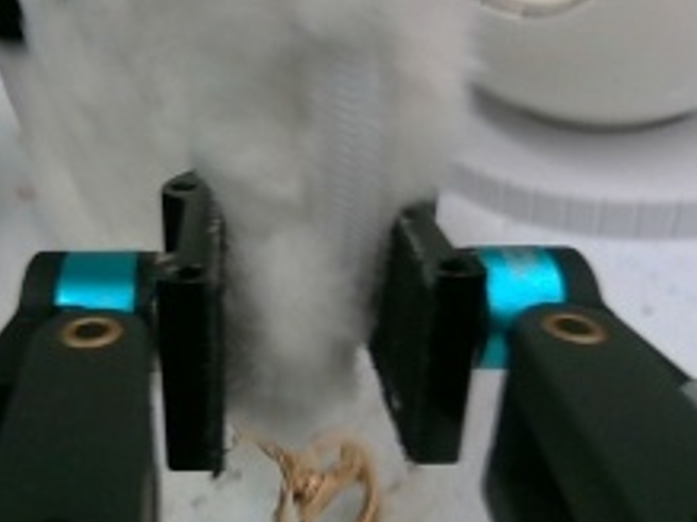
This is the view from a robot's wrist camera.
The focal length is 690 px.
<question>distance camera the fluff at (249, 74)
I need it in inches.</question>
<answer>Close to 3.7 inches.</answer>
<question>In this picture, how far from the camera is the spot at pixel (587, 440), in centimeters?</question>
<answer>About 6.3 centimeters from the camera.</answer>
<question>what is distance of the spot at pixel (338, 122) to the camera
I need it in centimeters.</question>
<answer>9.6 centimeters, roughly.</answer>
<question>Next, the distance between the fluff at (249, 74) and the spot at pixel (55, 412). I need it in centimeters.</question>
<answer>roughly 5.6 centimeters</answer>
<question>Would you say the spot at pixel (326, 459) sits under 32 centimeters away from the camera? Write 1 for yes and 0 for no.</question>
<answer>1</answer>
